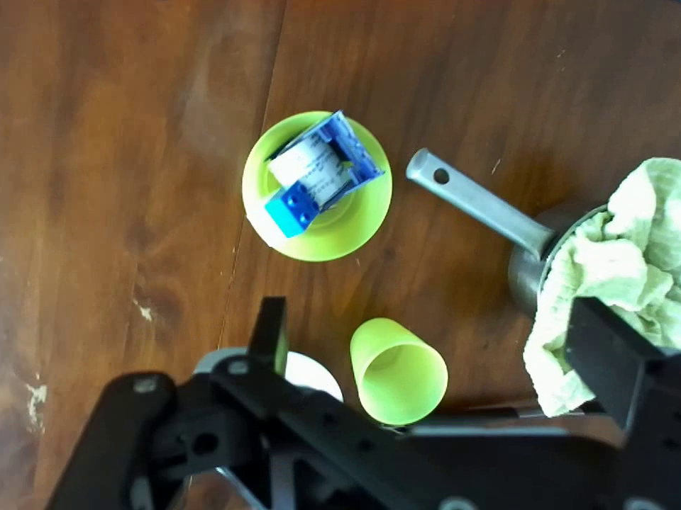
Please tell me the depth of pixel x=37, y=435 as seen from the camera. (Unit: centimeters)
around 46.8 cm
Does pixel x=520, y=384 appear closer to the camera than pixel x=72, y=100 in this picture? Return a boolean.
false
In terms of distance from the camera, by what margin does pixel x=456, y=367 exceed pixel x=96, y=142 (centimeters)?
around 12.1 cm
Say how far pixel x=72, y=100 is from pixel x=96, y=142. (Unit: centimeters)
around 3.6 cm
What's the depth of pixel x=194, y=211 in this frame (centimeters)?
around 44.4 cm
